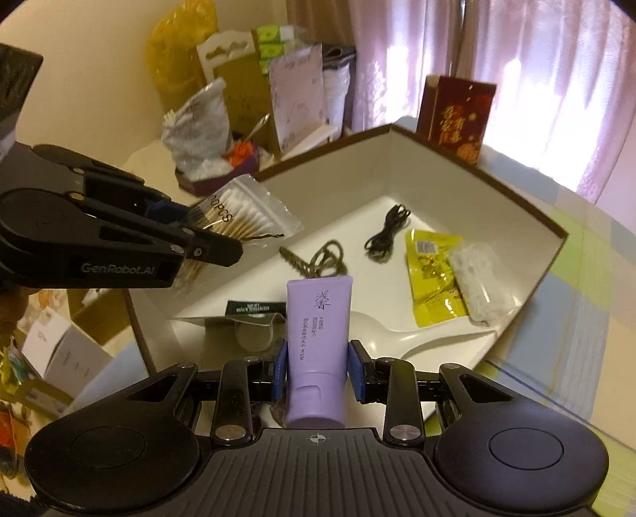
farther target (point (537, 372), the purple tube near (318, 346)): Point (537, 372).
3D distance between point (323, 312) and the purple tube near (318, 346): 0.02 m.
far object point (471, 380) vs point (323, 312): Point (323, 312).
spatial distance point (439, 224) to point (285, 247): 0.20 m.
